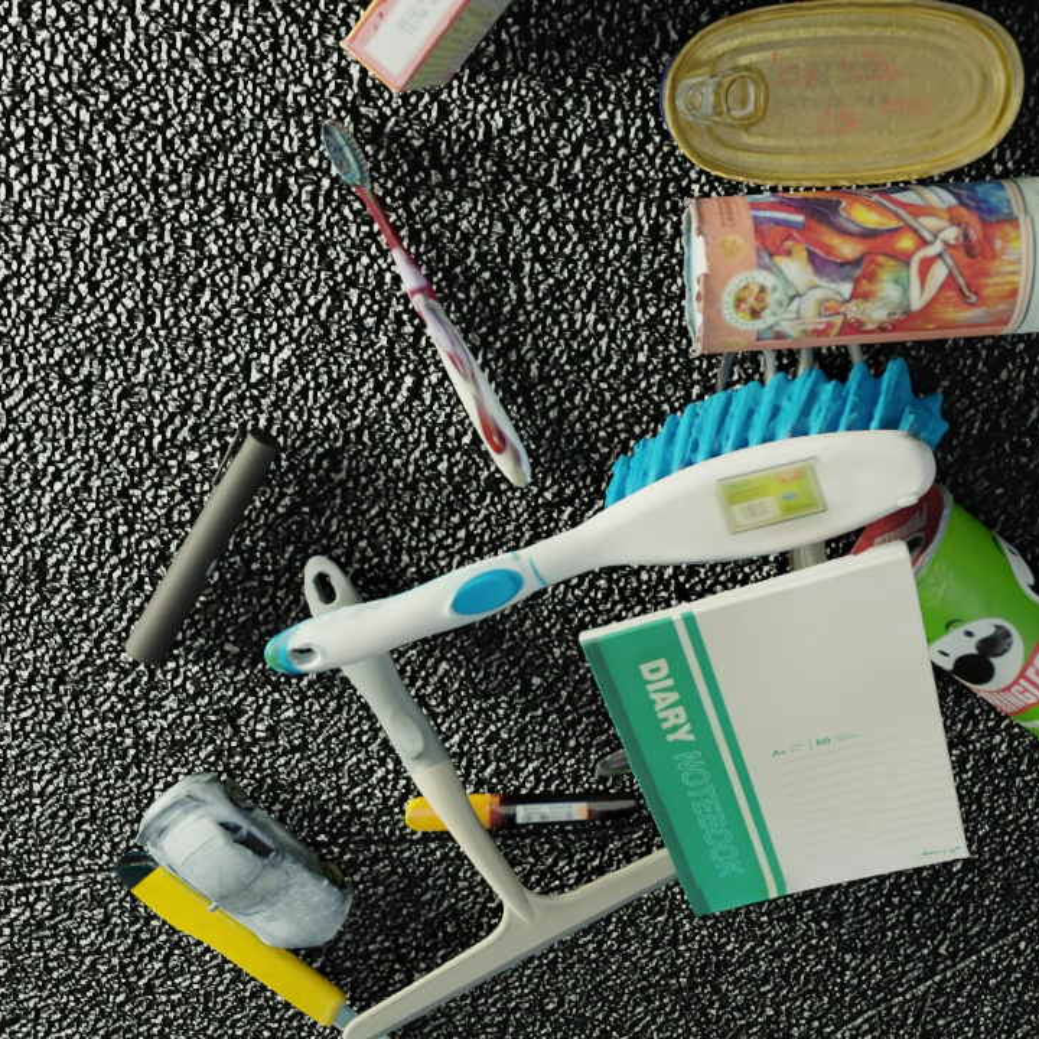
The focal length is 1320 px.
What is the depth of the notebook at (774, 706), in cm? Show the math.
Edge pixels: (636, 781), (938, 695)
True size across the line of sight ≈ 15.1 cm
Size in the image = sqrt((938 - 636)^2 + (781 - 695)^2) = 314 px
Depth = focal length * true size / size in the image = 1320 * 15.1 / 314 = 63.5 cm
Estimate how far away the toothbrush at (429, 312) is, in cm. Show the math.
Edge pixels: (329, 122), (526, 485)
True size across the line of sight ≈ 18.8 cm
Size in the image = sqrt((526 - 329)^2 + (485 - 122)^2) = 413 px
Depth = focal length * true size / size in the image = 1320 * 18.8 / 413 = 60.1 cm
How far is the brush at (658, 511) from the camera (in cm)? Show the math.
Edge pixels: (276, 636), (934, 464)
True size across the line of sight ≈ 30.9 cm
Size in the image = sqrt((934 - 276)^2 + (636 - 464)^2) = 680 px
Depth = focal length * true size / size in the image = 1320 * 30.9 / 680 = 60.0 cm
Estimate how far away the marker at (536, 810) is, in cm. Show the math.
Edge pixels: (403, 814), (640, 805)
True size across the line of sight ≈ 12.5 cm
Size in the image = sqrt((640 - 403)^2 + (814 - 805)^2) = 237 px
Depth = focal length * true size / size in the image = 1320 * 12.5 / 237 = 69.6 cm
